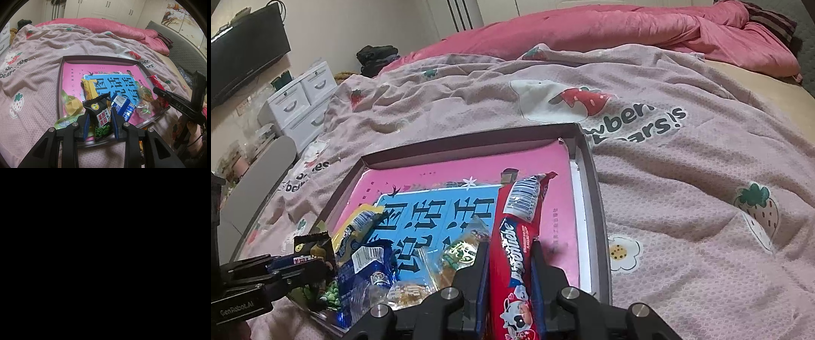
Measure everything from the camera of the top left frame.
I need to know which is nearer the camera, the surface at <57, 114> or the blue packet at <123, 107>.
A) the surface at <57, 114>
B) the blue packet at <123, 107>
A) the surface at <57, 114>
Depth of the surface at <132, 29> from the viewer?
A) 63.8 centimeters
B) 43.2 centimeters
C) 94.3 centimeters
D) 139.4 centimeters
C) 94.3 centimeters
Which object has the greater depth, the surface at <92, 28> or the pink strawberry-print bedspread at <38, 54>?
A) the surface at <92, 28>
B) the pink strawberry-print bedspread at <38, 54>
A) the surface at <92, 28>
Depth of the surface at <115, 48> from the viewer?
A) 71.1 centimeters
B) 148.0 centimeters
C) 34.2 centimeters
C) 34.2 centimeters
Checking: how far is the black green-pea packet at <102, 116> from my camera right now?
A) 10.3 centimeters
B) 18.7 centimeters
A) 10.3 centimeters
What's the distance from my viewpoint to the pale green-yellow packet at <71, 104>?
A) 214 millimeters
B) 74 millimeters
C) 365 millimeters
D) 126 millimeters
D) 126 millimeters
